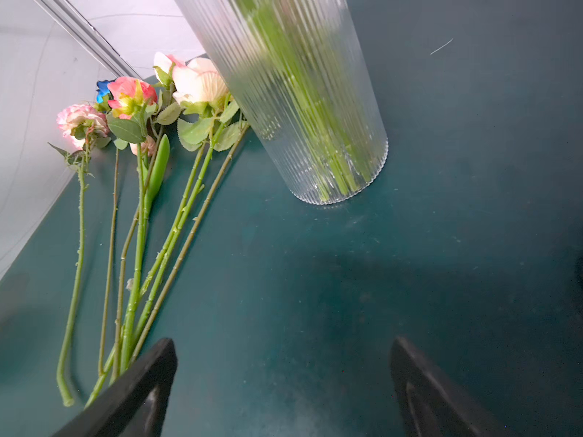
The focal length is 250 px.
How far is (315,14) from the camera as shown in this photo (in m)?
0.12

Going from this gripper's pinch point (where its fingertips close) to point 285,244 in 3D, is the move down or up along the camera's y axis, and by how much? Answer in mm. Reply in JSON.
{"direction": "up", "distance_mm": 30}

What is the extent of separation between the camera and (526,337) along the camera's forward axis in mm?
119

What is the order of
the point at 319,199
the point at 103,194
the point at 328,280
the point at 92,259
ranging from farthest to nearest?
1. the point at 103,194
2. the point at 92,259
3. the point at 319,199
4. the point at 328,280

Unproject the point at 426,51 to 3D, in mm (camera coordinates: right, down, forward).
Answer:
(123, -143, 230)

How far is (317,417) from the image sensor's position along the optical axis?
136mm

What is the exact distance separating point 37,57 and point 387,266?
2.375ft

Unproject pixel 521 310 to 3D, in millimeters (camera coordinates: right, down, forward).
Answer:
(109, 41, 124)

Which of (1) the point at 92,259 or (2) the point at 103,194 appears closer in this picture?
(1) the point at 92,259

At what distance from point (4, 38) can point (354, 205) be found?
0.70m

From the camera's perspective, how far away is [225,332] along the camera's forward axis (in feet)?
0.60

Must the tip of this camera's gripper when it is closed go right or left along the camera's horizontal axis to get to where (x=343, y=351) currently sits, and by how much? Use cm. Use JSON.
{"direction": "right", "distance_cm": 3.4}

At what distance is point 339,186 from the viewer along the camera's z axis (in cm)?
18.6

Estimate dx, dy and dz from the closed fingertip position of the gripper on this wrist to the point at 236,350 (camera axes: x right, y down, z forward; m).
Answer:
(-0.034, 0.038, 0.076)

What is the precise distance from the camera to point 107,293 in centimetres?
26.1

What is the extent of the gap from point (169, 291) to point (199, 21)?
0.667 ft

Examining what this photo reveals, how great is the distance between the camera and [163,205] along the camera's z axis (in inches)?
11.72

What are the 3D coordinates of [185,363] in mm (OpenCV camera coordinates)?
(-81, 103, 185)

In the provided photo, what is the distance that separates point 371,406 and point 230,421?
8.8 centimetres

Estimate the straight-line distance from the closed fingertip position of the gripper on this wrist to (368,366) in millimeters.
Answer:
68

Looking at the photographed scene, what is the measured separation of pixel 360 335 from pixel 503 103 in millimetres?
176

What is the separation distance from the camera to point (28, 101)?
0.45 metres

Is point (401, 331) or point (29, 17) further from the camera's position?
point (29, 17)

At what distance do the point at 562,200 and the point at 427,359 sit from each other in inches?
4.84

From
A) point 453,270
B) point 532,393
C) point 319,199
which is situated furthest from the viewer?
point 319,199

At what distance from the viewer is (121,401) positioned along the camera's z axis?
2.85 inches

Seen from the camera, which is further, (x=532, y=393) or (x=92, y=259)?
(x=92, y=259)
